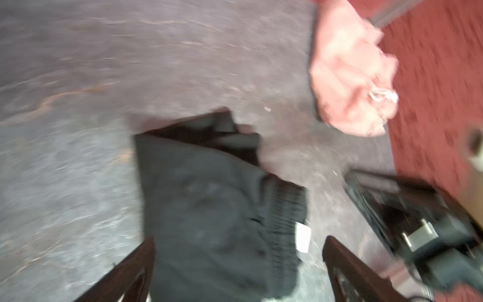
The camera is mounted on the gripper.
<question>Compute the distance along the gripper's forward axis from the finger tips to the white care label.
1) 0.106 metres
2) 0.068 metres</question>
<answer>1</answer>
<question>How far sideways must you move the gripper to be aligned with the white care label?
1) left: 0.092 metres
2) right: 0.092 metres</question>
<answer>2</answer>
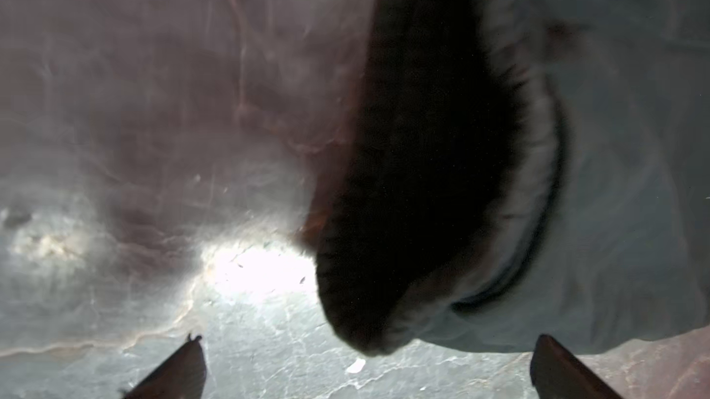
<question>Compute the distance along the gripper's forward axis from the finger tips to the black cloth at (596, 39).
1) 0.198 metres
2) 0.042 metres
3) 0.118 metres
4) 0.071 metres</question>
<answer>3</answer>
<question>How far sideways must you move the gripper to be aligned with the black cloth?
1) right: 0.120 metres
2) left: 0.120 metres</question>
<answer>1</answer>
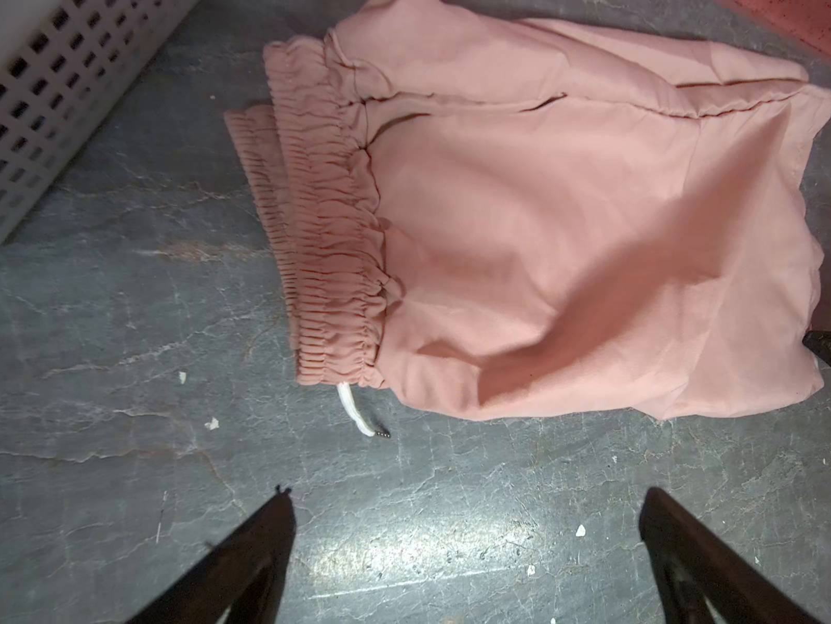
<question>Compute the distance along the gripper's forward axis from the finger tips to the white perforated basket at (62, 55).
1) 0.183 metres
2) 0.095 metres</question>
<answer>2</answer>
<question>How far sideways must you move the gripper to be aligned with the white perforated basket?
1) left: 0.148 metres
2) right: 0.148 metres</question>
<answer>1</answer>
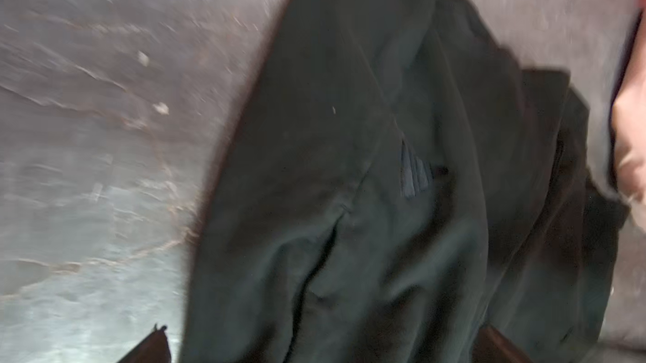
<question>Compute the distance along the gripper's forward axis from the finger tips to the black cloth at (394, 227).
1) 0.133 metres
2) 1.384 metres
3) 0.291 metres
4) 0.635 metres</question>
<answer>1</answer>
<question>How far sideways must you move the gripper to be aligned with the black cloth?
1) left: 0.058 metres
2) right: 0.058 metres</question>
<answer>2</answer>
